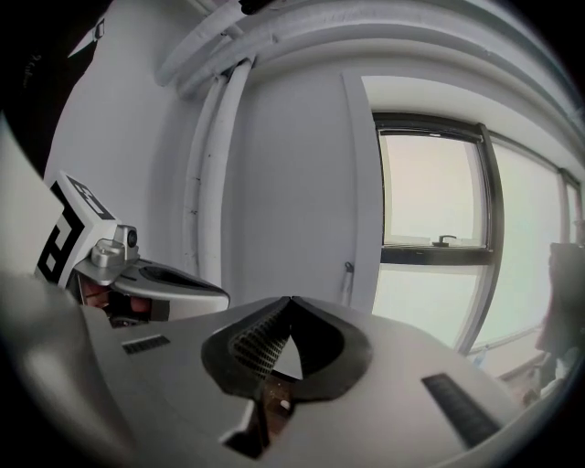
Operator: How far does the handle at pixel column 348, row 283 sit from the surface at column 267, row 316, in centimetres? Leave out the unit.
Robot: 51.7
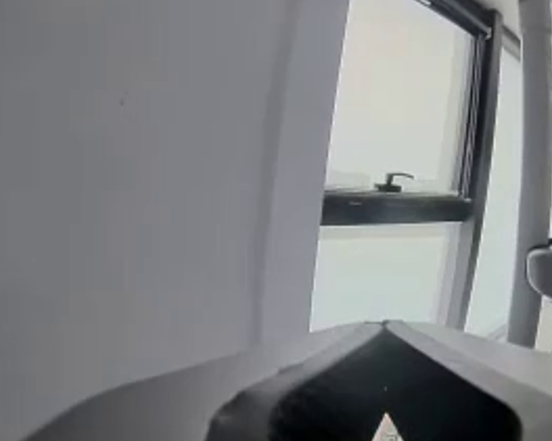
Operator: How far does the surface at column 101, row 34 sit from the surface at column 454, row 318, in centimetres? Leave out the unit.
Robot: 148.4
